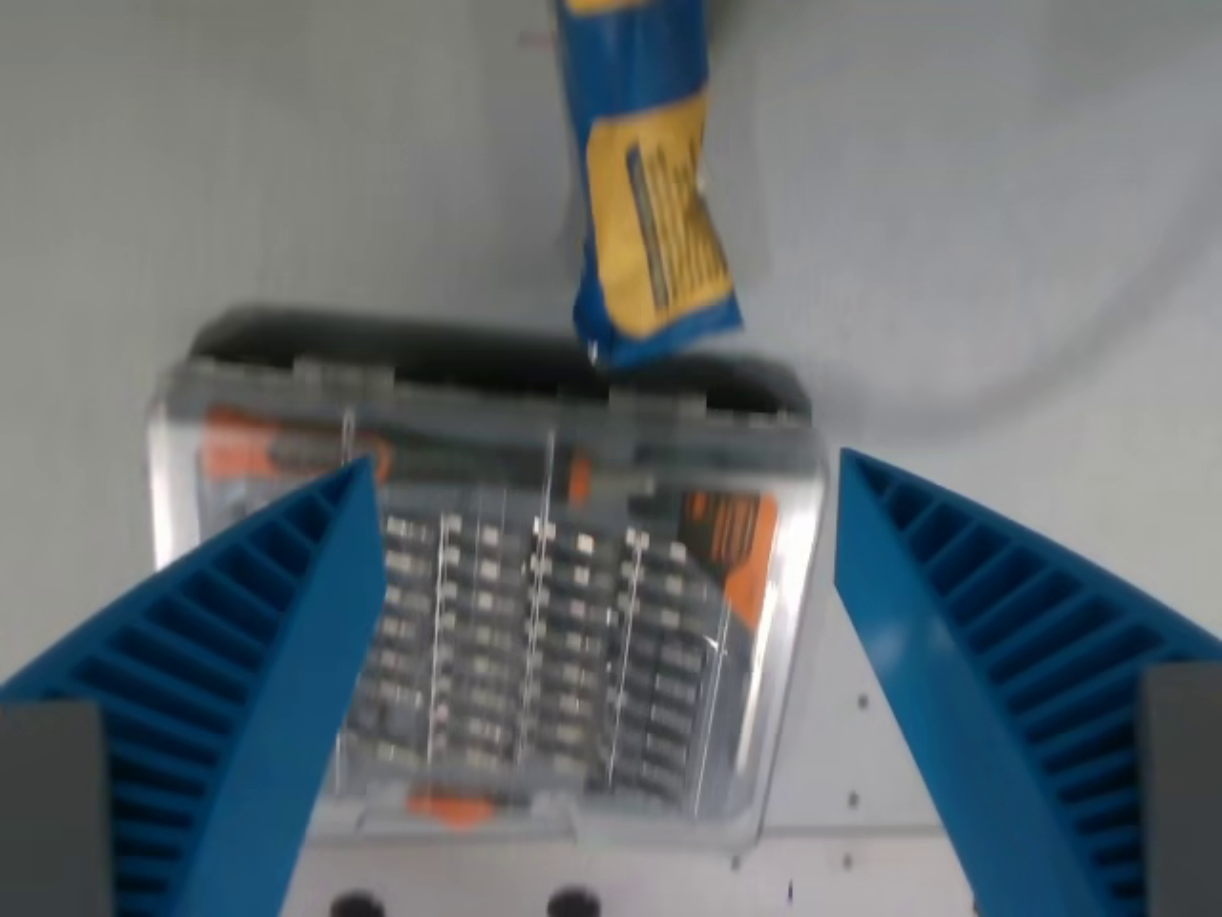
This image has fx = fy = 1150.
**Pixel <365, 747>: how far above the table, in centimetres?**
2.0 cm

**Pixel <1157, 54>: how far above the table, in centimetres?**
0.0 cm

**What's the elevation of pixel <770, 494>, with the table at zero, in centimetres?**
2.2 cm

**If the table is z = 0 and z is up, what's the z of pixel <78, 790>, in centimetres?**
21.7 cm

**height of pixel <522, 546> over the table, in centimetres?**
1.9 cm

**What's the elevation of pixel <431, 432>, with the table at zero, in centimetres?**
1.6 cm

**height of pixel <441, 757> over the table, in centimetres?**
2.0 cm

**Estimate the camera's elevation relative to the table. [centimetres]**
29.0 cm

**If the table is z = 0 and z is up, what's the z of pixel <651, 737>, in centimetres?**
2.2 cm

